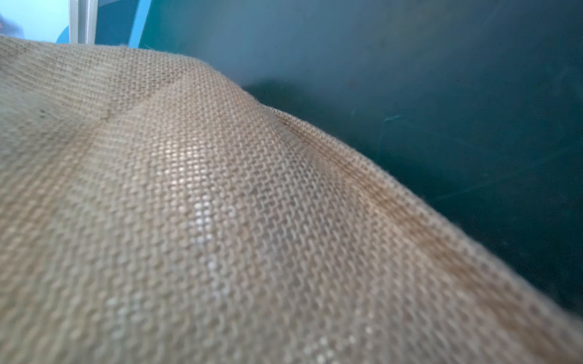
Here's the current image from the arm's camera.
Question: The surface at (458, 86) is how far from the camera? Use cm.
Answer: 8.1 cm.

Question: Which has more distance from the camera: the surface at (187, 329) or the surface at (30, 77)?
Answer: The surface at (30, 77).

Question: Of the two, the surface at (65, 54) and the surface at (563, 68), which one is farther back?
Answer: The surface at (65, 54).

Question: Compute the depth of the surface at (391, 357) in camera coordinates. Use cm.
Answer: 5.4 cm.

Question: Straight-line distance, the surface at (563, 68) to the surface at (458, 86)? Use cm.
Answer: 2.2 cm.

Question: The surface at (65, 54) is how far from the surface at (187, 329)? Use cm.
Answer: 10.9 cm.

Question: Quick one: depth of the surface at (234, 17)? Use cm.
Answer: 17.5 cm.

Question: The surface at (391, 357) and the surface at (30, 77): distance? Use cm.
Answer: 13.5 cm.

